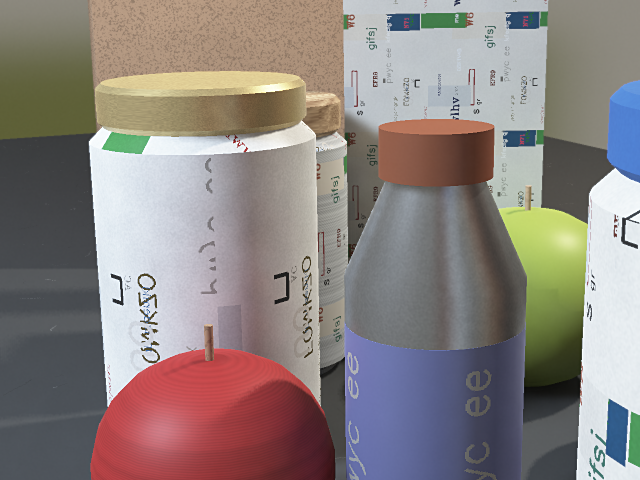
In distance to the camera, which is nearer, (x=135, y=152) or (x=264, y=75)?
(x=135, y=152)

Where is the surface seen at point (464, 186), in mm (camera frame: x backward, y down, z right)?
(-263, -13, 36)

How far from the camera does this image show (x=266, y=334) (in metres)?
0.349

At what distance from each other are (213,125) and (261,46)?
0.998 ft

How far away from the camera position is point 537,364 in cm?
41.1

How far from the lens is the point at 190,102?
32.7cm

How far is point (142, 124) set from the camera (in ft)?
1.091

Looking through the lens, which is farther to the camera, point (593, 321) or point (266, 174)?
point (266, 174)

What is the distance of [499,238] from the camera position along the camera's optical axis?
0.875 feet

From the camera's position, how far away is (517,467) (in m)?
0.282

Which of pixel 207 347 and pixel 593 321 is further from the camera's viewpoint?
pixel 207 347

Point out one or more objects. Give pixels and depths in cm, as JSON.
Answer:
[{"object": "jar", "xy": [206, 220], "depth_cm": 33.3}]

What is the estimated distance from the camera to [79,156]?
105.5cm

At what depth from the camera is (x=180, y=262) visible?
33.7 centimetres

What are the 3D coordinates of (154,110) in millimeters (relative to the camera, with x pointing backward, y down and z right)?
(-330, -41, -52)

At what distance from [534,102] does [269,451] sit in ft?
0.822

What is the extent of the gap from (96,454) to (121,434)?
0.047ft

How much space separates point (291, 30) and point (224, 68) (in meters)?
0.046
